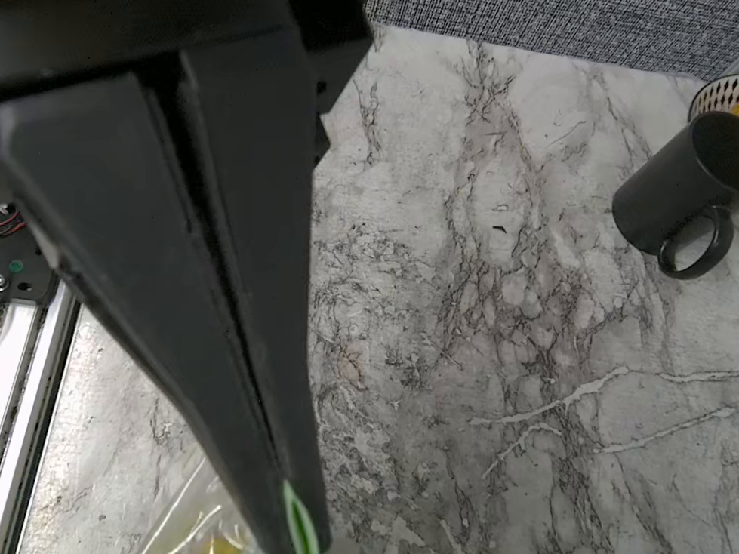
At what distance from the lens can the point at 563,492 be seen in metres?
0.417

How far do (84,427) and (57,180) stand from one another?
13.53 inches

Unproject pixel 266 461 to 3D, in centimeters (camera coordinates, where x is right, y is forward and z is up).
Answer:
(-1.8, 8.5, -3.0)

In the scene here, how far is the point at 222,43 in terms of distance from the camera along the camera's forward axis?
8.1 cm

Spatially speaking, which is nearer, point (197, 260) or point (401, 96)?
point (197, 260)

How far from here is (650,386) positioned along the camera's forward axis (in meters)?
0.479

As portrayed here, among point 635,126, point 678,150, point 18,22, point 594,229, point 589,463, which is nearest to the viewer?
point 18,22

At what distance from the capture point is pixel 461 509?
0.392m

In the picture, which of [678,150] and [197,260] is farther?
[678,150]

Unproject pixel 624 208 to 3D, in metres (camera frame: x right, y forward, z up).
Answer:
(0.245, 0.538, 0.060)

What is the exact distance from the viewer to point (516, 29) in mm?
690

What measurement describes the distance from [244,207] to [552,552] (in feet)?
1.342

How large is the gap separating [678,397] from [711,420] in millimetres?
32

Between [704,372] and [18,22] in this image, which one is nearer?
[18,22]

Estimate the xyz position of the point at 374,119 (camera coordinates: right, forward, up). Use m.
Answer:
(0.001, 0.538, 0.149)

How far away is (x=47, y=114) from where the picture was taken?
6.5 centimetres

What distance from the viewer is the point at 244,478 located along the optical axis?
0.084 m

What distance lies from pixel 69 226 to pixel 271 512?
0.056 m

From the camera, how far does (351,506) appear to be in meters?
0.371

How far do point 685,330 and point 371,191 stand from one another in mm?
320

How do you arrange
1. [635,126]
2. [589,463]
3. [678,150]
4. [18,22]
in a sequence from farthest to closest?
[635,126] > [678,150] > [589,463] > [18,22]

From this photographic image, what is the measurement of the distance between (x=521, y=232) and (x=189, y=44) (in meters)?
0.474

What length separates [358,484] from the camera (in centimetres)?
37.9
